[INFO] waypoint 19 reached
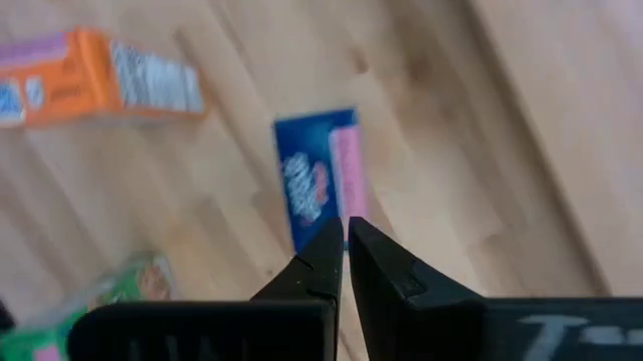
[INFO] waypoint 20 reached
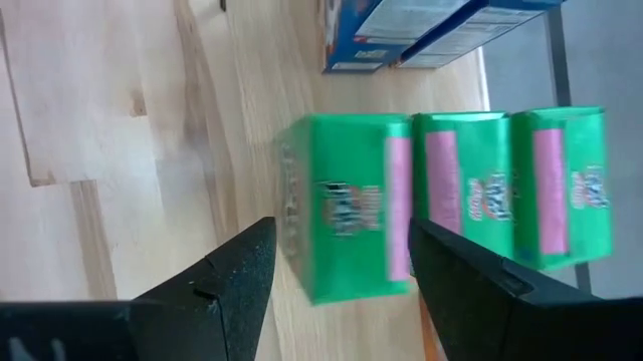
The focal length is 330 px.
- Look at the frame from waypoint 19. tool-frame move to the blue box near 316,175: 1.1 centimetres left / 0.1 centimetres up / 5.4 centimetres forward
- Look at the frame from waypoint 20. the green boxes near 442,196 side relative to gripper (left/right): right
